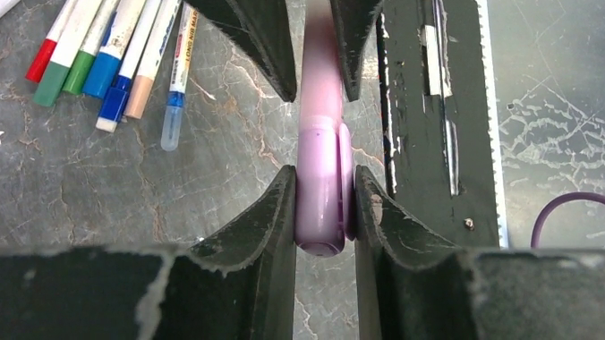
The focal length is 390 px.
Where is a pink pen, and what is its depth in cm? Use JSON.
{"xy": [324, 225], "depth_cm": 12.0}
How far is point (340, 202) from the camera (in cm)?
12.7
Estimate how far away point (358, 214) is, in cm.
11.8
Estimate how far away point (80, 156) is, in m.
0.270
